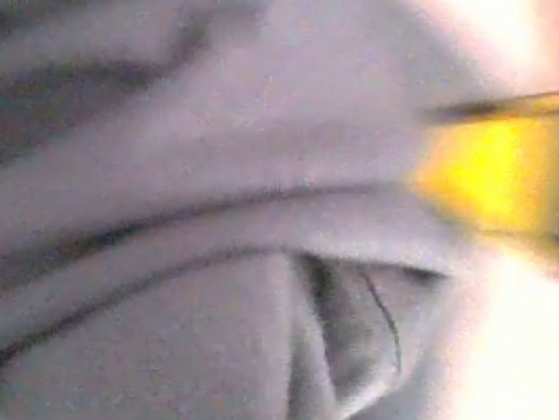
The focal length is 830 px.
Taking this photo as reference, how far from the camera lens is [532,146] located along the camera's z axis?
23.7 centimetres

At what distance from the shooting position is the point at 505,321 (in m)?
0.58

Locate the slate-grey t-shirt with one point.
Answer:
(66,245)

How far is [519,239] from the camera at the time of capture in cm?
24.1

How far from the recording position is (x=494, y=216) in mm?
239

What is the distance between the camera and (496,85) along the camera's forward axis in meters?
0.61

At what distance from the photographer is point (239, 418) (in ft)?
0.26

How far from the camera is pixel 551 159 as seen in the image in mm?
237
